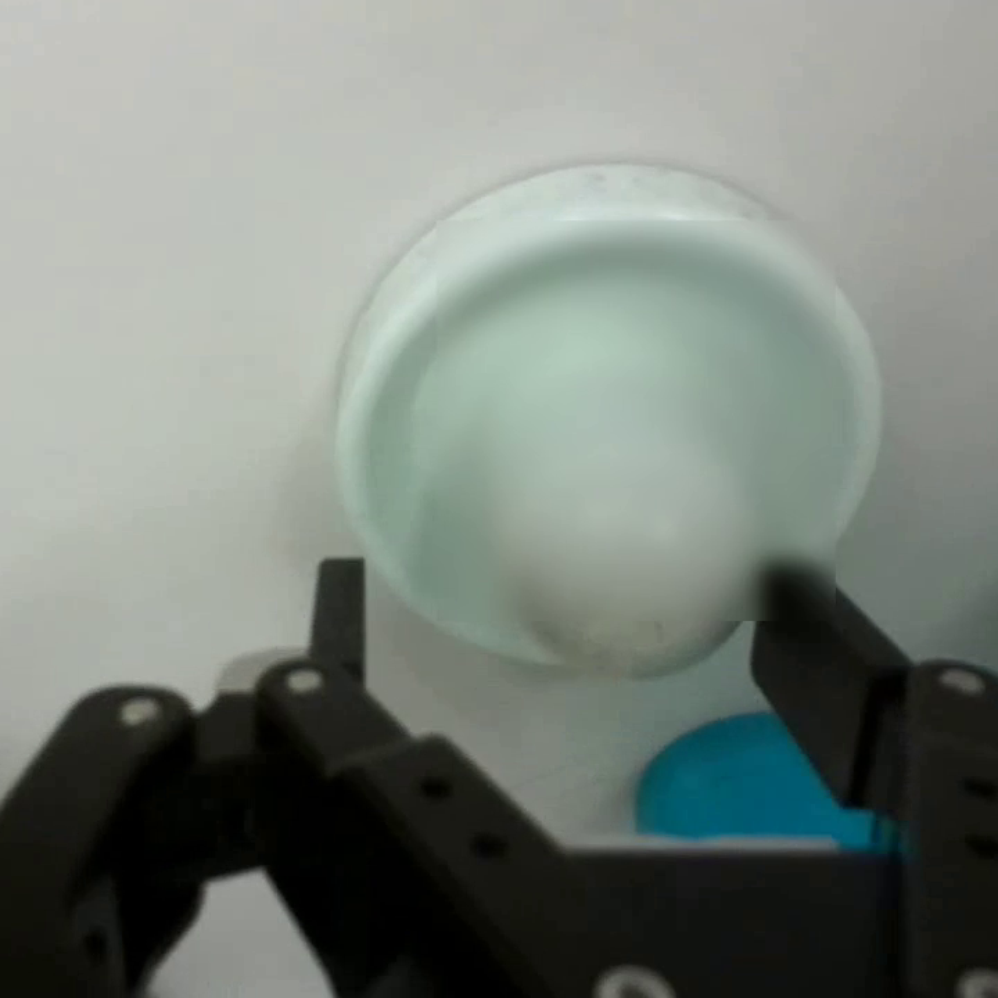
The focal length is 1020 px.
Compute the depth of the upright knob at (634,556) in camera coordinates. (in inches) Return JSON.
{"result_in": 6.3}

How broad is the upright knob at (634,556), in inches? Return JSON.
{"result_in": 4.2}

